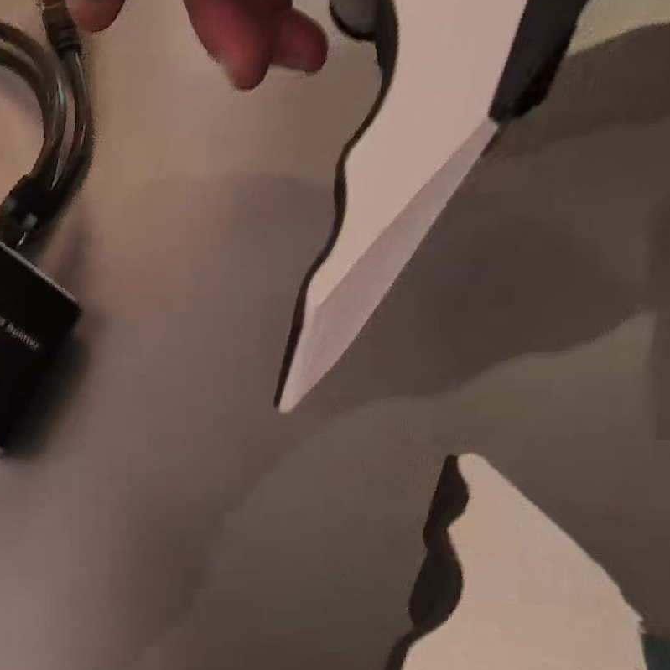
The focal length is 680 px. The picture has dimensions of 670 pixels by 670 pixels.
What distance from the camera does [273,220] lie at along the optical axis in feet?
0.892

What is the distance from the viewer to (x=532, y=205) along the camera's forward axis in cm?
29.3

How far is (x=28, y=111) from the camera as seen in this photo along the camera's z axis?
27.9 cm

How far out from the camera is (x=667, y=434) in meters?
0.253

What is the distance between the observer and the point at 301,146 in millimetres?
291

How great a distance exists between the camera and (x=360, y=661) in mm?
196

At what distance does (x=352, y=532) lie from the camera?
0.708 ft

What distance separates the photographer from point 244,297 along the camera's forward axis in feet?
0.830
